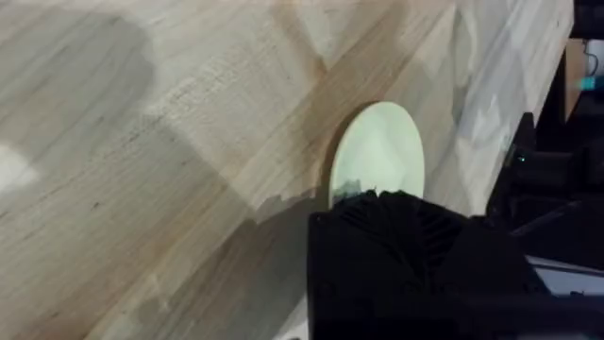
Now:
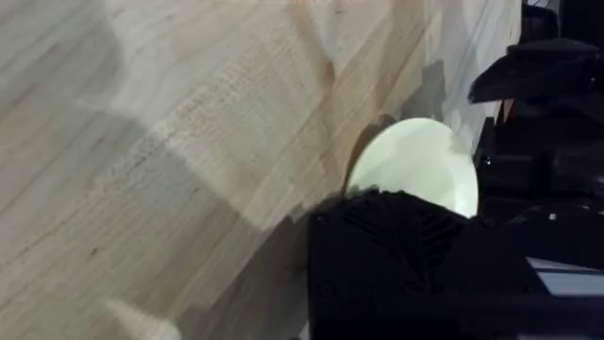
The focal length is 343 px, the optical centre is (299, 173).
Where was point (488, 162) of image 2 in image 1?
[522, 159]
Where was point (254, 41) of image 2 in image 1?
[238, 39]
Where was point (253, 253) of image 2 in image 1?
[240, 223]
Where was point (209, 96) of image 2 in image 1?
[195, 86]
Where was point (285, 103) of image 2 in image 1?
[271, 93]
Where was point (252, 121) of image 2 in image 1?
[237, 108]
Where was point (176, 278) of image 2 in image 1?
[166, 234]
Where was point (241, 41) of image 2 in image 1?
[225, 39]
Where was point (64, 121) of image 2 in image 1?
[73, 103]
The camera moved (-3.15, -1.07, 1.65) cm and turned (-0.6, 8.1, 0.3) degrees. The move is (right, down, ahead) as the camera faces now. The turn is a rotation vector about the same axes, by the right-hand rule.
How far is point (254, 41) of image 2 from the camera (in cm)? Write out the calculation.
In image 1: (238, 39)
Lens distortion: small
With the camera's turn undone = (238, 39) rotated by (0.6, -8.1, -0.3) degrees = (185, 30)
Disparity in x = 185 - 254 = -69 px
Pixels from centre = 185 - 299 = -114 px
Depth = (focal length · move right - pixels from centre · move ahead) / disparity = (343 · (-3.15) - (-114) · 1.65) / (-69) = (-1080.45 - (-188.1)) / (-69) = -892.35 / (-69) = 12.9 cm
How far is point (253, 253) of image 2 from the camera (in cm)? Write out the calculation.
In image 1: (240, 223)
Lens distortion: small
With the camera's turn undone = (240, 223) rotated by (0.6, -8.1, -0.3) degrees = (189, 221)
Disparity in x = 189 - 253 = -64 px
Pixels from centre = 189 - 299 = -110 px
Depth = (focal length · move right - pixels from centre · move ahead) / disparity = (343 · (-3.15) - (-110) · 1.65) / (-64) = (-1080.45 - (-181.5)) / (-64) = -898.95 / (-64) = 14.0 cm
